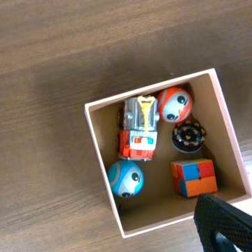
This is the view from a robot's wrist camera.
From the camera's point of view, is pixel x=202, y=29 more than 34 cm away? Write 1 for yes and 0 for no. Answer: 1
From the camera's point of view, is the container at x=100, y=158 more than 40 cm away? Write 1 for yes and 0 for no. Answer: 0
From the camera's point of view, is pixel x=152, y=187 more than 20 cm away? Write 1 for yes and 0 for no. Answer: 1
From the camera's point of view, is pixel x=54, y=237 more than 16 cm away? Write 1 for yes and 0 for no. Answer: 1
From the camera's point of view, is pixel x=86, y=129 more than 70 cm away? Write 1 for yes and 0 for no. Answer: 0
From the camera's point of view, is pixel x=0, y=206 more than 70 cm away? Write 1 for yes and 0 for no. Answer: 0
